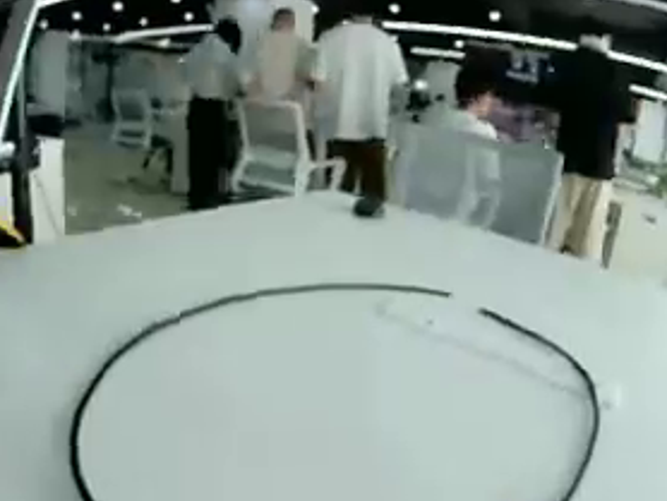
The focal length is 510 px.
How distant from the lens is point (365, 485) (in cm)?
28.5

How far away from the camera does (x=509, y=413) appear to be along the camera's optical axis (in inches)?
15.02

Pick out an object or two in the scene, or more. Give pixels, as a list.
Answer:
- cable (373, 288)

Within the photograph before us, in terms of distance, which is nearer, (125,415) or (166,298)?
(125,415)

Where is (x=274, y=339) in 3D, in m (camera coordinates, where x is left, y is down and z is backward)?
(0.051, 0.078, -0.442)

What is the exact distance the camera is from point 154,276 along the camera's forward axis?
53.0 centimetres

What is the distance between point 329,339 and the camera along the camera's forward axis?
46.0 cm

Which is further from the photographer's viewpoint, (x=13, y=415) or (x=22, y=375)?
(x=22, y=375)

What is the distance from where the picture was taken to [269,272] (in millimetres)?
599

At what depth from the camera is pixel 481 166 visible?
125.3cm

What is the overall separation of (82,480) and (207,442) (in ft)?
0.28

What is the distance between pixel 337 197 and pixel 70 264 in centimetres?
62.0

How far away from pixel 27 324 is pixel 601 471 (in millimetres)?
491

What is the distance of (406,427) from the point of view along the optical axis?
348mm

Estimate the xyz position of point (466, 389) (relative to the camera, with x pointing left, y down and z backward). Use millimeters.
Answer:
(-117, 113, -410)

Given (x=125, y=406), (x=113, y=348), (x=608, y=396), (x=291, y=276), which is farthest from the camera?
(x=291, y=276)

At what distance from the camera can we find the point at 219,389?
35.4 centimetres

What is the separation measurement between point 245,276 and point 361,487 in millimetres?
330
